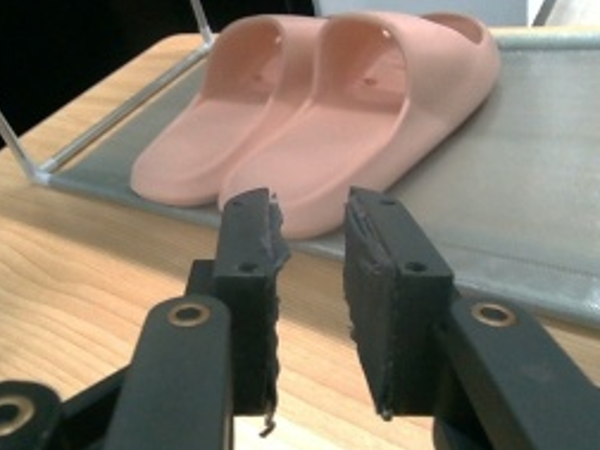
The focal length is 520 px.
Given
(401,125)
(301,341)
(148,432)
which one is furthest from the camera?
(401,125)

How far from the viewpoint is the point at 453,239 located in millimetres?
280

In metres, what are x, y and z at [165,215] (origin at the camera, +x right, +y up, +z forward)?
(-0.096, 0.007, 0.361)

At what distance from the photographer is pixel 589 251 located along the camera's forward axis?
0.254 metres

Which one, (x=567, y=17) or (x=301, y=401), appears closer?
(x=301, y=401)

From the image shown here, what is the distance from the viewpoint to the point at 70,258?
1.156 ft

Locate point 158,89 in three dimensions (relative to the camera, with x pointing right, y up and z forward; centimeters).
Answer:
(-15.0, 14.4, 53.3)

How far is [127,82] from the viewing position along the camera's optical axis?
0.577m

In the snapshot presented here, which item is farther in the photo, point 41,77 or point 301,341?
point 41,77

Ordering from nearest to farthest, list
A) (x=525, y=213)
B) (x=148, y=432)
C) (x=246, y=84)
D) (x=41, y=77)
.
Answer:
1. (x=148, y=432)
2. (x=525, y=213)
3. (x=246, y=84)
4. (x=41, y=77)

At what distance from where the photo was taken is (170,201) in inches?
13.31

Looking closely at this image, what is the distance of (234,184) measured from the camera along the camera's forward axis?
30.8 cm

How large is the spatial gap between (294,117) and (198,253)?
11.3 cm

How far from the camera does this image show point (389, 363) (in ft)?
0.267

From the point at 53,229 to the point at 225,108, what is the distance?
0.161 m

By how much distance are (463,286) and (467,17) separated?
0.232m

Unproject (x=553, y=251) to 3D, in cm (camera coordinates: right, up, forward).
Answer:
(12.2, -1.2, 25.9)

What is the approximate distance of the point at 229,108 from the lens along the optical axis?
0.394m

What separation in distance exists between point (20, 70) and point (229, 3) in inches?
24.79

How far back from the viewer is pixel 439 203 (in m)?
0.303

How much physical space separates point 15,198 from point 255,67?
239 millimetres

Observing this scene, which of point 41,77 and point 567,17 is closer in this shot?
point 41,77

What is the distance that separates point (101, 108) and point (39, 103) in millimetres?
802
